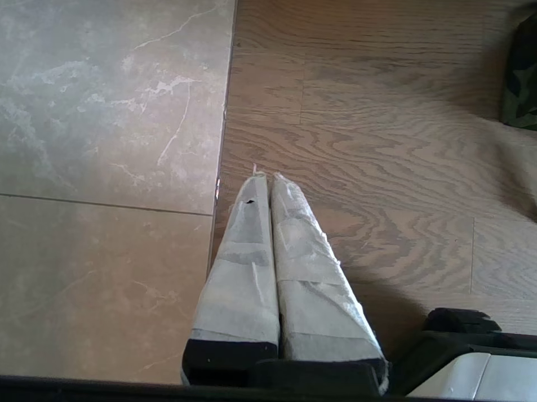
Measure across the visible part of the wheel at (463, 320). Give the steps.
Physical span ≈ 9.8 cm
Edges: (426, 318), (496, 323)
Span in pixels = √((496 − 426)² + (323 − 318)²) = 70 px
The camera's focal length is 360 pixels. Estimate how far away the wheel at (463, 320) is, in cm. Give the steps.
Depth = focal length × physical span / span in pixels = 360 × 9.8 / 70 = 50.4 cm
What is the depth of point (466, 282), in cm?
60.7
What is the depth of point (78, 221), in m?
0.601
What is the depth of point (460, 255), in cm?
61.0
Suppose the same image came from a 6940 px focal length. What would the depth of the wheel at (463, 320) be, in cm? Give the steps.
Depth = focal length × physical span / span in pixels = 6940 × 9.8 / 70 = 971.6 cm
